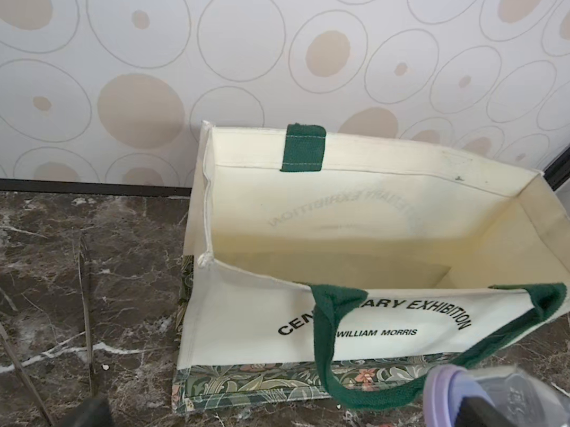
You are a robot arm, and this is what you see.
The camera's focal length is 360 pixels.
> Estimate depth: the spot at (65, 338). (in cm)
About 36.1 cm from the camera.
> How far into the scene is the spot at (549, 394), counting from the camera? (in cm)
12.4 cm, roughly.
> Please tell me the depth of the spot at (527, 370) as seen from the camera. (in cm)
Somewhere near 49.7 cm.
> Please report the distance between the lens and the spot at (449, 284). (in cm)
Around 44.1 cm.
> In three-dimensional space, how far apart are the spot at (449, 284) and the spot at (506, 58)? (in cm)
32.0 cm or so.
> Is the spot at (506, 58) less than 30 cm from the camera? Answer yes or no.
no
